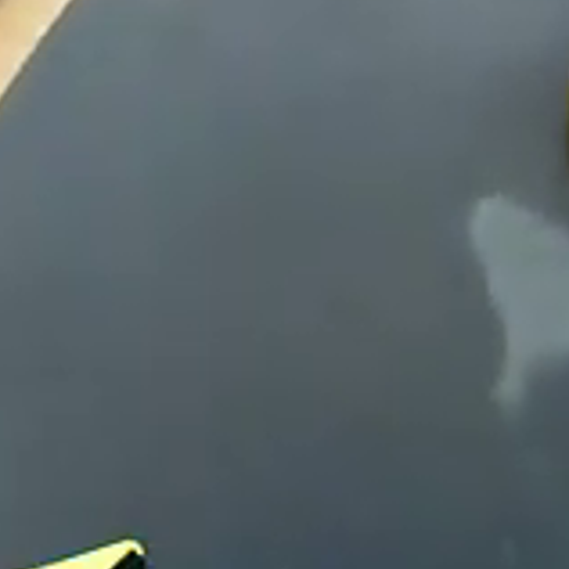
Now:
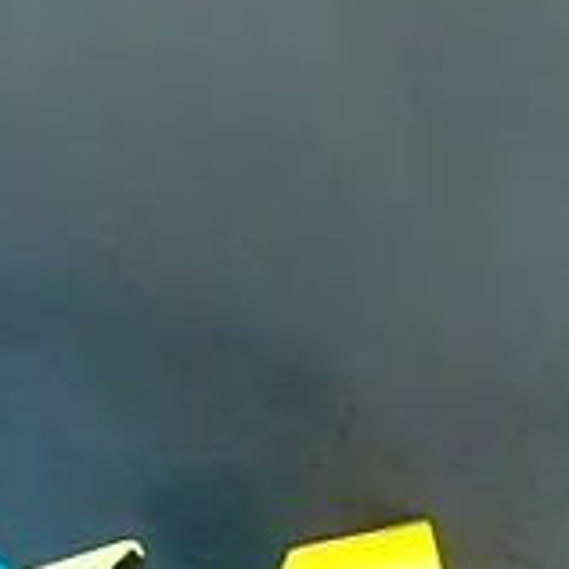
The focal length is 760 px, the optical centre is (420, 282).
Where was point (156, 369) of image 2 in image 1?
out of view
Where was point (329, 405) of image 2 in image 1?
out of view
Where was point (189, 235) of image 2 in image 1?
out of view
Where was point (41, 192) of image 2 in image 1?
out of view
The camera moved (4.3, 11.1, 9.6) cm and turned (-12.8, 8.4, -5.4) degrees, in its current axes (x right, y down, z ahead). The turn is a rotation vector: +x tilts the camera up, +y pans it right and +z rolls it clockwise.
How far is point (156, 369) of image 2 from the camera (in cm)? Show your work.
Same point in image 1: out of view, so can't triangulate
Estimated depth: about 15.1 cm
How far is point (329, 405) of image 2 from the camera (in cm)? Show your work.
Same point in image 1: out of view, so can't triangulate
Estimated depth: about 15.2 cm
